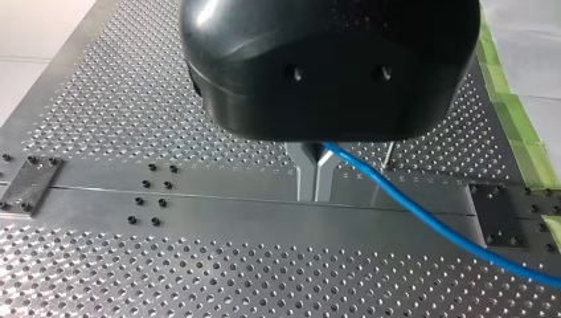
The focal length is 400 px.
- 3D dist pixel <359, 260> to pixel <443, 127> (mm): 286
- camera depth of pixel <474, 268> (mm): 484
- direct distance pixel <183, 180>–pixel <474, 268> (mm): 391
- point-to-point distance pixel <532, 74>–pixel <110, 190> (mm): 753
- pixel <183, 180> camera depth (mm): 562
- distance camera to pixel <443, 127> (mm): 642
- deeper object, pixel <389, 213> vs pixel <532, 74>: pixel <532, 74>
